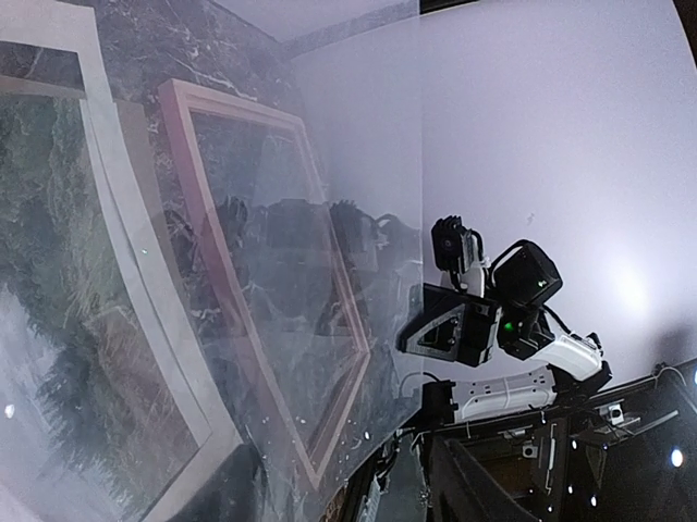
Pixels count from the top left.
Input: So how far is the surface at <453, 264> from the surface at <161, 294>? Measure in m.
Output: The surface at <453, 264> and the surface at <161, 294> sit about 0.267 m from each other.
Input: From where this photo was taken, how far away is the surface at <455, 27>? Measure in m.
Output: From the viewpoint of this photo, the surface at <455, 27> is 0.656 m away.
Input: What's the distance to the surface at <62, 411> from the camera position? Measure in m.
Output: The picture puts the surface at <62, 411> at a depth of 0.150 m.
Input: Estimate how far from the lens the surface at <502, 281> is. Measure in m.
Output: From the look of it, the surface at <502, 281> is 0.391 m from the camera.
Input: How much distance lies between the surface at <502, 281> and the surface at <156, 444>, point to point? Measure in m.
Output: A string stretched from the surface at <502, 281> to the surface at <156, 444> would measure 0.369 m.
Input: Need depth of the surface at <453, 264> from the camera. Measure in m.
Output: The estimated depth of the surface at <453, 264> from the camera is 0.360 m.
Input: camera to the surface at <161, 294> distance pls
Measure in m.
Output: Along the camera's viewing axis, the surface at <161, 294> is 0.249 m out.
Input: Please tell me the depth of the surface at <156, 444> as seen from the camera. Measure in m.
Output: Measured from the camera, the surface at <156, 444> is 0.204 m away.
